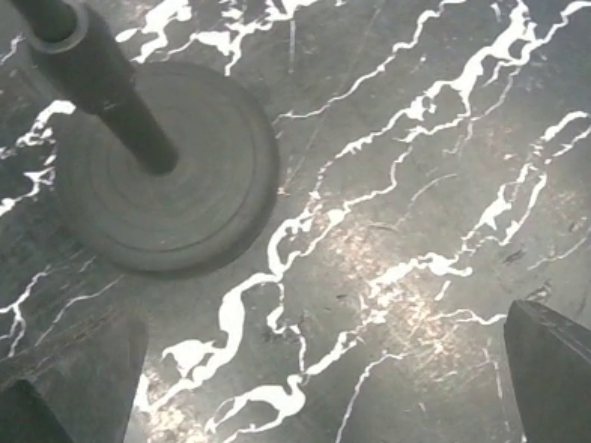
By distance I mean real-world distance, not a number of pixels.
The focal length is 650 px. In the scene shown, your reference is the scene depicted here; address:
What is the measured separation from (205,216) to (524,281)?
158 millimetres

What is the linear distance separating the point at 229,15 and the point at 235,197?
105 millimetres

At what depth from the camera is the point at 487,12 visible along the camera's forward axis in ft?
1.131

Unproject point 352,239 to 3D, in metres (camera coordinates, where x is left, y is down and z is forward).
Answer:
(-0.029, 0.009, 0.322)

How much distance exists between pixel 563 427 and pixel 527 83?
0.263 metres

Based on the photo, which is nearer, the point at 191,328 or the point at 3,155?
the point at 191,328

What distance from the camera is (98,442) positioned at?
0.393ft

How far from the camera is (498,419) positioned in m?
0.302

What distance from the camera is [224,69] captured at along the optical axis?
34.3 cm

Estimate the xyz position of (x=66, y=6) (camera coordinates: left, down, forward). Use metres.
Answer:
(0.062, -0.058, 0.180)

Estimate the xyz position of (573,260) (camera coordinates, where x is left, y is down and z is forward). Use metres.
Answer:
(-0.139, 0.019, 0.316)

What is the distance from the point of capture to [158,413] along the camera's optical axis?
0.308 metres

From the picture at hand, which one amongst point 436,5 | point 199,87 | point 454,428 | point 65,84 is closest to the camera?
point 65,84

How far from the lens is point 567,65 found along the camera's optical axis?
0.337 m

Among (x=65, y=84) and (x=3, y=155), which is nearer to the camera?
(x=65, y=84)

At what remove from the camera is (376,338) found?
31.2 cm

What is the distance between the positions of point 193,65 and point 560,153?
0.631 ft

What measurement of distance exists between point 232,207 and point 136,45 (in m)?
0.107

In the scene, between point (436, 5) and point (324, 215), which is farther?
point (436, 5)

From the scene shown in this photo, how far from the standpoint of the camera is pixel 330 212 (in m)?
0.325

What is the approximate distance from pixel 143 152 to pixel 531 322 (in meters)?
0.196

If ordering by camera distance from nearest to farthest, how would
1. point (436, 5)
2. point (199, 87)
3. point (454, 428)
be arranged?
point (454, 428) < point (199, 87) < point (436, 5)

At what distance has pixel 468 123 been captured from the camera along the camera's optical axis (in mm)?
332
